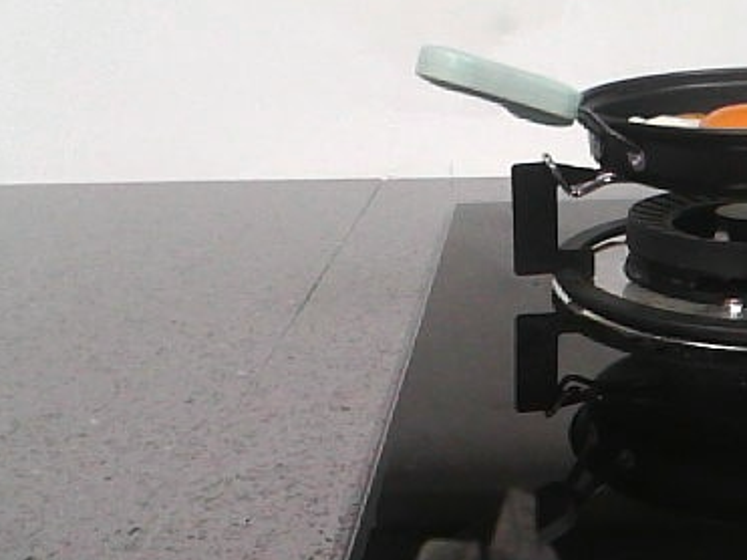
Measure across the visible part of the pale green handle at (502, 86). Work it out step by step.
Actual size ≈ 6.1 cm
Opposite edges: (420, 59), (576, 111)
Apparent size = √((576 - 420)² + (111 - 59)²) = 164 px
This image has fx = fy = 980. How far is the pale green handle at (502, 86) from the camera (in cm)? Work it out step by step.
Distance from the camera = focal length × actual size / apparent size = 980 × 6.1 / 164 = 36.5 cm
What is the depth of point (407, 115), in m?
0.70
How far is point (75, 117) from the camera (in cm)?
70.2
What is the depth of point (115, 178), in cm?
72.1
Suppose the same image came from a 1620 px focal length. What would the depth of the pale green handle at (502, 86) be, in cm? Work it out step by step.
Distance from the camera = focal length × actual size / apparent size = 1620 × 6.1 / 164 = 60.3 cm
